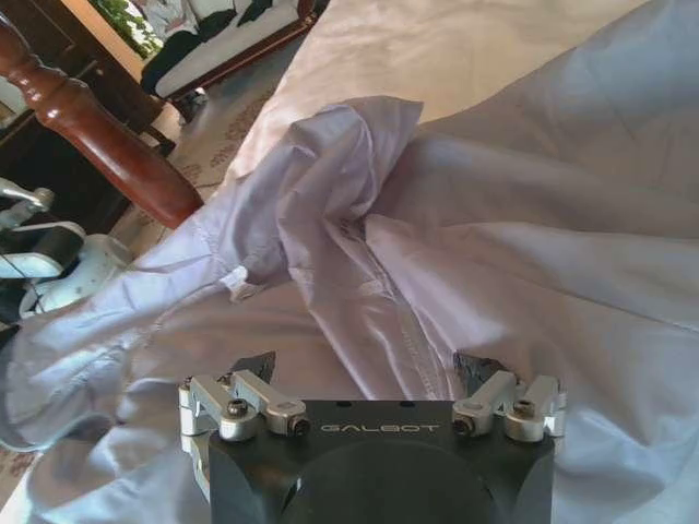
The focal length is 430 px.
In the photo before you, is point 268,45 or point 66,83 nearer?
point 66,83

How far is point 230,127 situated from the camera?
3018 millimetres

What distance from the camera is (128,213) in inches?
120.46

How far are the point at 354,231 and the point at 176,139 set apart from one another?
12.475ft

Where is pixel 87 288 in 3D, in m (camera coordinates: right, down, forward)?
(-1.255, 0.118, 2.074)

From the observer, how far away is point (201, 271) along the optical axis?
377 mm

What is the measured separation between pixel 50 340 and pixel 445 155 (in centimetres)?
43.0

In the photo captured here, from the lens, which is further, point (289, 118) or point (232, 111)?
point (232, 111)

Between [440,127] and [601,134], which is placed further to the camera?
[440,127]

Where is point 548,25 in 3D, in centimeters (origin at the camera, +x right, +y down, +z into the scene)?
(21.2, -24.8, 44.0)

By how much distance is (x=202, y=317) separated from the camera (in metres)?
0.35

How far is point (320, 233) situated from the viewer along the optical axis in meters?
0.31

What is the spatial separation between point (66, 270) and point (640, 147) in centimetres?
237.0

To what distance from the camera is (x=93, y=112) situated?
0.68 m

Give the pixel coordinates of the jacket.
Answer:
[360, 218]

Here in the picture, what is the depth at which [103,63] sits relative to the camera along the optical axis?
431.0 centimetres

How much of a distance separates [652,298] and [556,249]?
0.05 meters

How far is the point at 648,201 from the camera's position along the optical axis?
23.0cm
